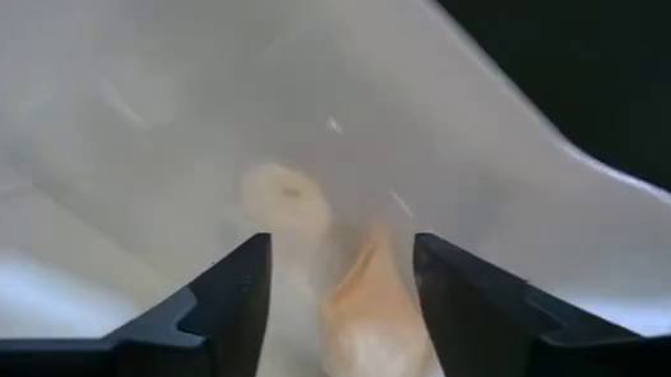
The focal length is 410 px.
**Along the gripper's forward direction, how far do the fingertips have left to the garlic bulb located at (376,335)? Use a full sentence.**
Measured along the approach axis, the fingertips are short of the garlic bulb located at (376,335) by 5.9 centimeters.

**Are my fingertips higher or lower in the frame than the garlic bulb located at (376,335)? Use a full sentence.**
The fingertips are higher in the frame.

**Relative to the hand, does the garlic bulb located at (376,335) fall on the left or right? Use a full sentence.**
To grasp the garlic bulb located at (376,335), the jaws have to slide right.

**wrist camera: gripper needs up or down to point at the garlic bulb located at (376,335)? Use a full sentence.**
Going by the hand-eye camera, the hand must shift toward the garlic bulb located at (376,335) down.

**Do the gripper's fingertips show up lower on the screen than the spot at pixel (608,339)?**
No.

